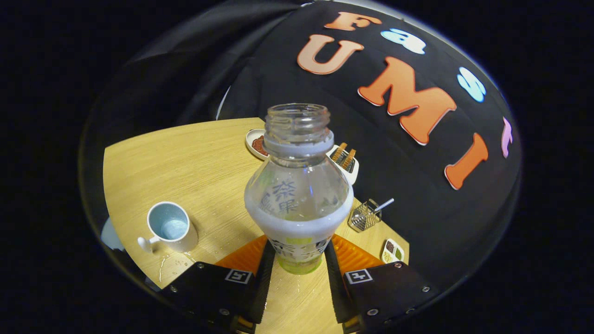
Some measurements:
Q: Point to the table, then give the depth in centimetres.
A: column 195, row 157, 38.9 cm
Q: Where along the depth axis is the spot at pixel column 196, row 91, counting from the camera?
A: 61.5 cm.
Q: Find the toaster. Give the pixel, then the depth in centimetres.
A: I can't answer that: there isn't a toaster in the photo.
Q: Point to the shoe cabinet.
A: I don't see any shoe cabinet in this image.
Q: What's the camera depth reading for the bottle?
A: 7.3 cm.
